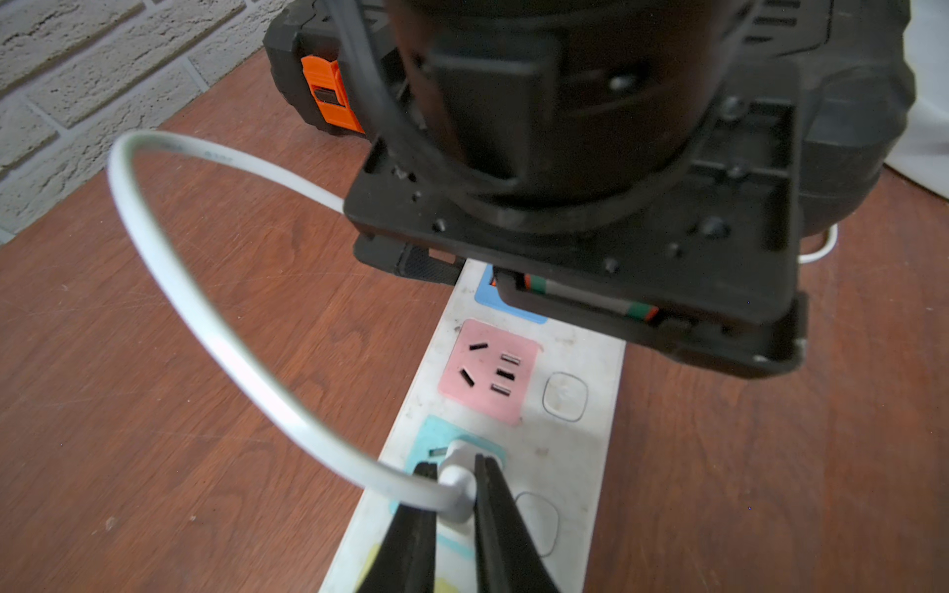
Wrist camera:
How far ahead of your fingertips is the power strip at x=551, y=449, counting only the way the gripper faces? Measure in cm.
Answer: 2.3cm
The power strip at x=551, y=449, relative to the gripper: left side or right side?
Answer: right
